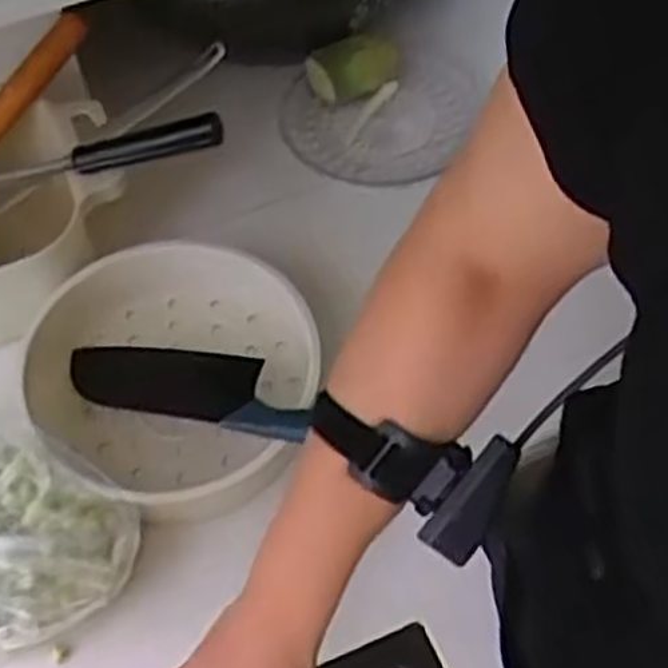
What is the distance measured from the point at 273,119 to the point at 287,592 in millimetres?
549

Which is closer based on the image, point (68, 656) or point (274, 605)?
point (274, 605)

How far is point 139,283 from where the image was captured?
77.4 centimetres

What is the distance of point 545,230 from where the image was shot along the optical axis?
39.0 centimetres

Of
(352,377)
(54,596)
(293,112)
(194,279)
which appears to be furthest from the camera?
(293,112)

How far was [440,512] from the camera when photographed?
0.492 metres

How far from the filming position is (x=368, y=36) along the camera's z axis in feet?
3.041

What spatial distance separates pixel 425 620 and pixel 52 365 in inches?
14.07

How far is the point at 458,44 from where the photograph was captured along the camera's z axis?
0.939m

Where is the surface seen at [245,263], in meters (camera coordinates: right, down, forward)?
(-0.071, -0.056, 0.763)

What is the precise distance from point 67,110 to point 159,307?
19.5cm

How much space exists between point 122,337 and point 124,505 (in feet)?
0.630

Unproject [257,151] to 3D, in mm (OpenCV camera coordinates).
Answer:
(-72, -170, 891)

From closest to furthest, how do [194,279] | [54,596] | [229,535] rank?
[54,596], [229,535], [194,279]

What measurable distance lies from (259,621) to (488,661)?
8.12 inches

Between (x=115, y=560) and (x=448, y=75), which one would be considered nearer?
(x=115, y=560)

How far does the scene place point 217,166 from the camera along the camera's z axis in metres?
0.864

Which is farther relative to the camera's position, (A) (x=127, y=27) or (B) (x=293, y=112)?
(B) (x=293, y=112)

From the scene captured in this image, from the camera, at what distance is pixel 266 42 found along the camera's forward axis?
92.1cm

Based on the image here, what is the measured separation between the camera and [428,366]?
0.468 metres

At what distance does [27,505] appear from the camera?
63.0 centimetres

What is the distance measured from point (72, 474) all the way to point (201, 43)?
43.6 centimetres

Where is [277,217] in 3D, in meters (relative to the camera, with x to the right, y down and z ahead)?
(-0.052, -0.107, 0.870)
